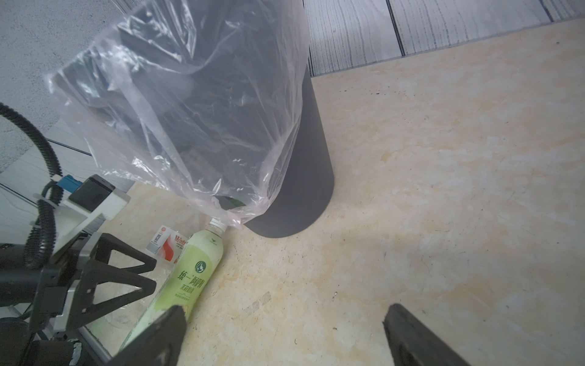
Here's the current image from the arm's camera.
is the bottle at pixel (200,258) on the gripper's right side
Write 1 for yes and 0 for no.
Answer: 0
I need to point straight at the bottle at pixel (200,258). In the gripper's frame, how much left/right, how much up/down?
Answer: Move the gripper 0.138 meters to the left and 0.141 meters down.
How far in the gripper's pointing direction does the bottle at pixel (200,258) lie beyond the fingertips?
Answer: That'd be 0.174 meters.
